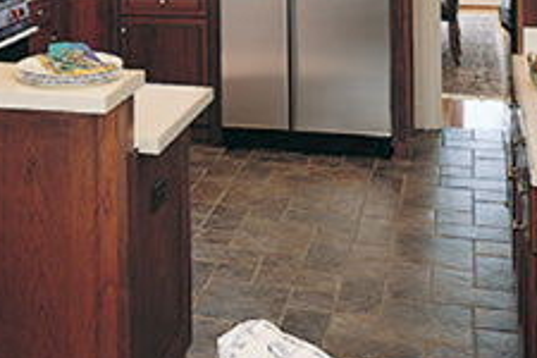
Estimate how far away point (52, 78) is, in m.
3.047
